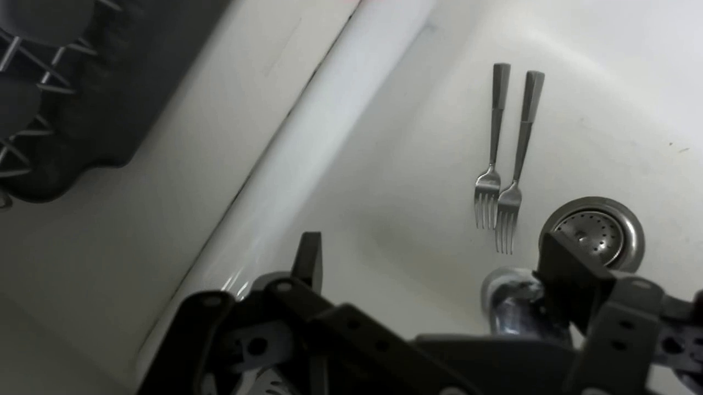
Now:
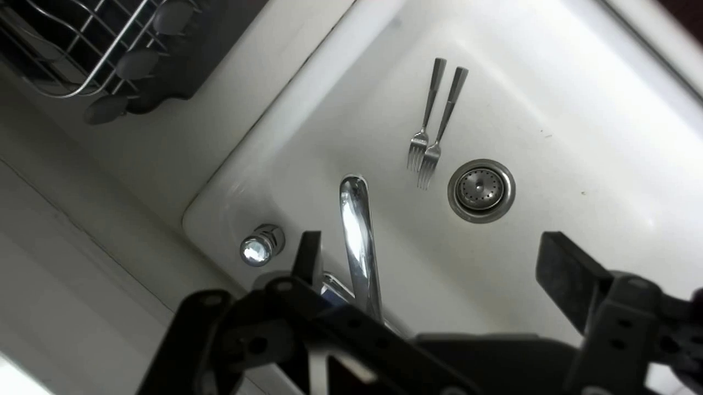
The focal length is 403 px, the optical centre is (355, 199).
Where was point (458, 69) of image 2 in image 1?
[529, 74]
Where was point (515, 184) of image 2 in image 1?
[642, 226]
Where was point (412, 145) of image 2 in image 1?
[477, 191]
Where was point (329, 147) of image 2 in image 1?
[358, 210]
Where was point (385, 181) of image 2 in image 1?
[445, 249]
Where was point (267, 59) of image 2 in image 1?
[250, 83]
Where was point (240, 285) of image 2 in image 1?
out of view
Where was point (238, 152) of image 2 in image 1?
[217, 241]
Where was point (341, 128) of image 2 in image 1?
[371, 181]
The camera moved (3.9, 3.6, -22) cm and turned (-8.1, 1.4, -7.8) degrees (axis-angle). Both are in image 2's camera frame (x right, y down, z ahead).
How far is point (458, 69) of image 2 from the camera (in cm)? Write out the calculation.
In image 1: (529, 74)
Lens distortion: small
With the camera's turn undone = (529, 74) rotated by (8.1, -1.4, 7.8) degrees = (546, 36)
Shift in x = 546 - 458 = 88 px
Pixels from centre = 546 - 355 = 191 px
Depth = (focal length · move right - pixels from centre · move ahead) / shift = (403 · 3.9 - 191 · (-22)) / 88 = (1571.7 - (-4202)) / 88 = 5773.7 / 88 = 65.6 cm
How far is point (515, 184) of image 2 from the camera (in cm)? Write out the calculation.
In image 1: (642, 226)
Lens distortion: small
With the camera's turn undone = (642, 226) rotated by (8.1, -1.4, 7.8) degrees = (623, 206)
Shift in x = 623 - 515 = 108 px
Pixels from centre = 623 - 355 = 268 px
Depth = (focal length · move right - pixels from centre · move ahead) / shift = (403 · 3.9 - 268 · (-22)) / 108 = (1571.7 - (-5896)) / 108 = 7467.7 / 108 = 69.1 cm
